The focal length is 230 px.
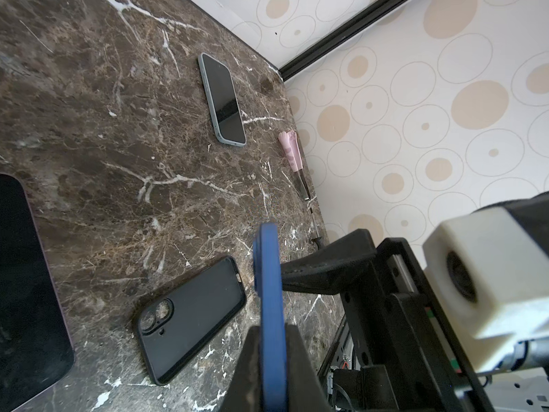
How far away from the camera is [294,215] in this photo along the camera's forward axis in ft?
1.817

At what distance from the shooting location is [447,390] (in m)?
0.110

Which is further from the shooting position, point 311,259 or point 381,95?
point 381,95

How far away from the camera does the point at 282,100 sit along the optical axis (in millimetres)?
667

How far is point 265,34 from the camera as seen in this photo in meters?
0.602

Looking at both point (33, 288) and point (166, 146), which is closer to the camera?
point (33, 288)

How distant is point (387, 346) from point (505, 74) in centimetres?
68.3

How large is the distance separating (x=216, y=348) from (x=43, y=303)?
18.4 cm

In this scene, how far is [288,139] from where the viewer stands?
22.38 inches

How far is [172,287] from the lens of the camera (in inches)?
10.22

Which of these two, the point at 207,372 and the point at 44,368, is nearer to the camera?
the point at 44,368

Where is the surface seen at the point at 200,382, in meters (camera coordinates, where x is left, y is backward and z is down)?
(0.084, -0.259, 0.186)

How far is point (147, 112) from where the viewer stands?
0.287 metres

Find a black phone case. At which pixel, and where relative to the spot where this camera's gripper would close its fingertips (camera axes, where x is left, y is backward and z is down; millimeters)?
[191,318], offset (95, -173, 71)

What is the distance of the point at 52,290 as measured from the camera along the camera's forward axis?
0.562 ft

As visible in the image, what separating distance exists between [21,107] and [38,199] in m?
0.074

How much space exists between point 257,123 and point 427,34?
1.592 ft

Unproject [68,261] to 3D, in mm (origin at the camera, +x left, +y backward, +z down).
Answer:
(171, -189, 43)
